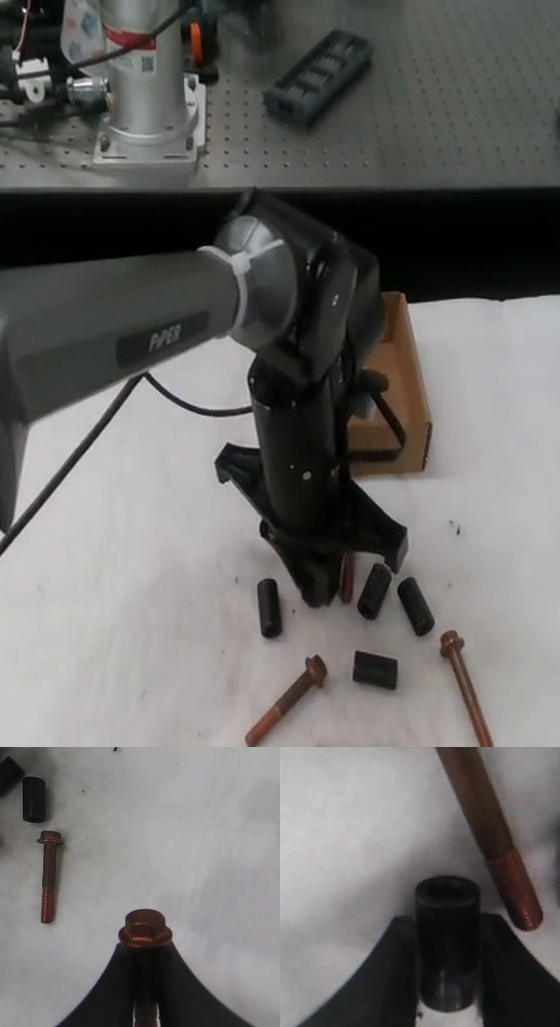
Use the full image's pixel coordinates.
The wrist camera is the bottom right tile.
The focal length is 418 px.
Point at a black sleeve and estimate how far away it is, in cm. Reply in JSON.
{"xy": [446, 969], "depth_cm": 10.6}
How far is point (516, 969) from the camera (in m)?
0.085
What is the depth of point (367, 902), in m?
0.117
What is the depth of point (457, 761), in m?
0.101
